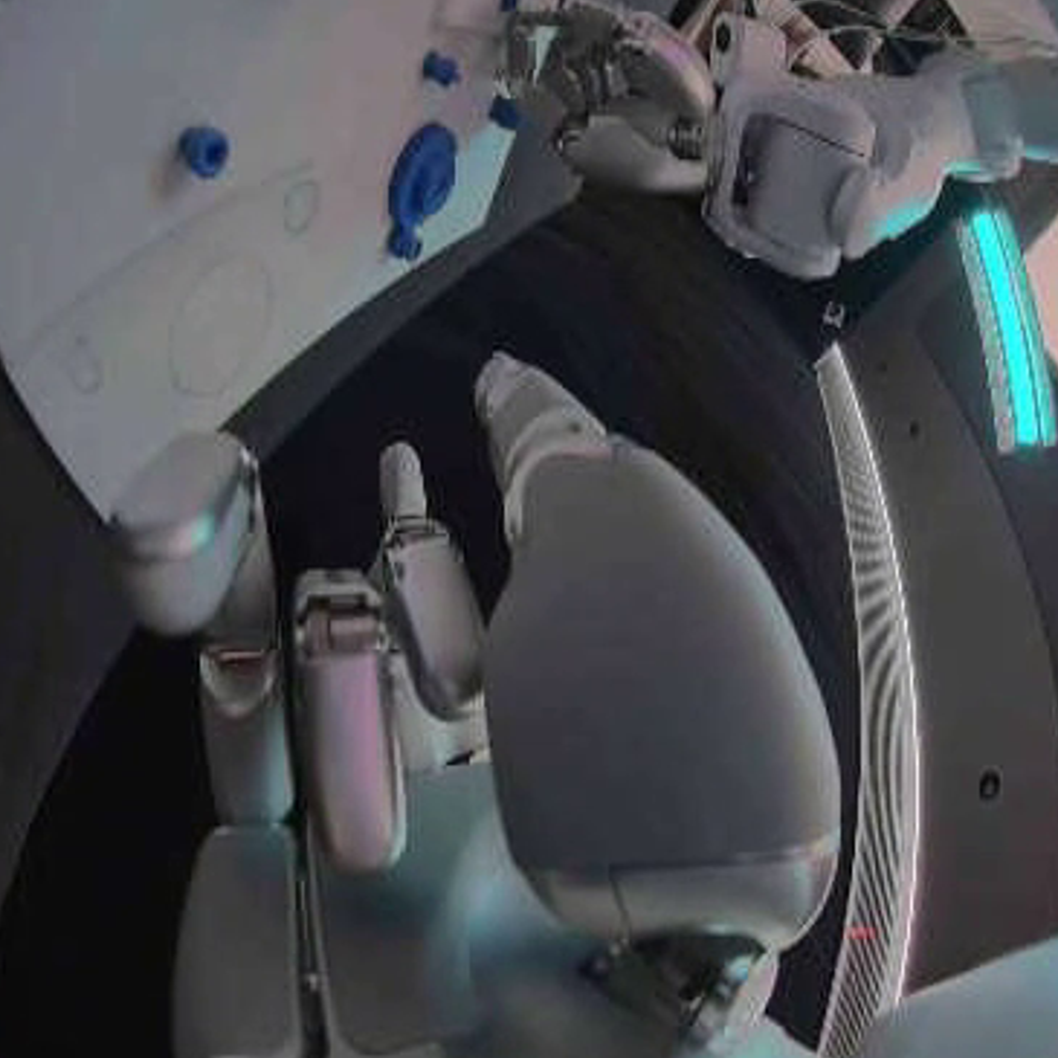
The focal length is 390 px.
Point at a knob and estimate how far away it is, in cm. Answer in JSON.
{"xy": [424, 169], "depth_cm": 20.2}
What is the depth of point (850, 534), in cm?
141.9
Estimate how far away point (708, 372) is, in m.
1.312
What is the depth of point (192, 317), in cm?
12.9
